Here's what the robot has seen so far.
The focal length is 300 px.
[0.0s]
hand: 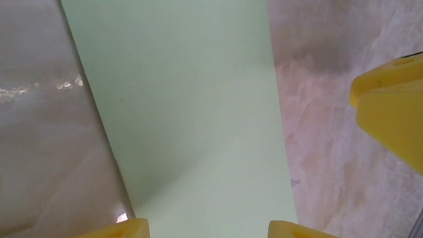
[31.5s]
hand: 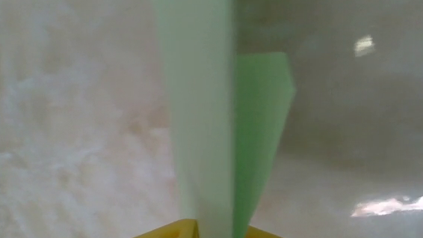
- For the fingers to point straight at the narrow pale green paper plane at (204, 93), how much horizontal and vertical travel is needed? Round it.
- 0 inches to the left, then 1 inch up
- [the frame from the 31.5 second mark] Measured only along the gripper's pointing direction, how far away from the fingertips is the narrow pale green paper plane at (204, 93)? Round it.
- 2 inches
